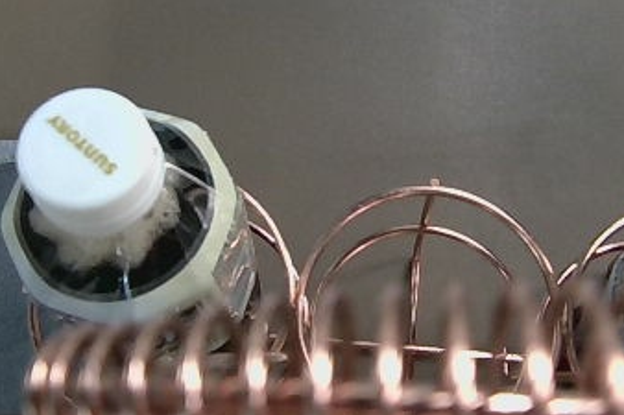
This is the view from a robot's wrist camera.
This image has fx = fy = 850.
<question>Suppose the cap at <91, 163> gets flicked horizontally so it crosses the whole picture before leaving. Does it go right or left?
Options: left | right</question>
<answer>right</answer>
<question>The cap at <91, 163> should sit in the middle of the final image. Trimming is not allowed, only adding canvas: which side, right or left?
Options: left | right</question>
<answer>left</answer>
